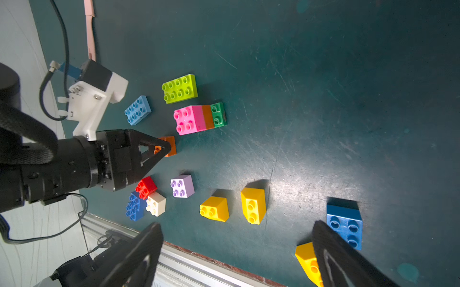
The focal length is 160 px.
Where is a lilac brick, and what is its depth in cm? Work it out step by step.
Location: (181, 183)
Edges: (172, 189), (192, 184)
Size in the image = sqrt((192 - 172)**2 + (189 - 184)**2) = 21 px
Actual size ~ 3.7 cm
Depth = focal length * actual size / size in the image = 160 * 3.7 / 21 = 28.2 cm
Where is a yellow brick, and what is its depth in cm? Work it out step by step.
Location: (253, 195)
Edges: (242, 207), (265, 204)
Size in the image = sqrt((265 - 242)**2 + (207 - 204)**2) = 23 px
Actual size ~ 3.1 cm
Depth = focal length * actual size / size in the image = 160 * 3.1 / 23 = 21.6 cm
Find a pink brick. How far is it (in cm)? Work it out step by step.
Location: (189, 117)
Edges: (176, 122), (203, 116)
Size in the image = sqrt((203 - 176)**2 + (122 - 116)**2) = 28 px
Actual size ~ 3.8 cm
Depth = focal length * actual size / size in the image = 160 * 3.8 / 28 = 21.7 cm
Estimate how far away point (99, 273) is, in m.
0.062
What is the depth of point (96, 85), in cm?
19.1
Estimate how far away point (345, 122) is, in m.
0.170
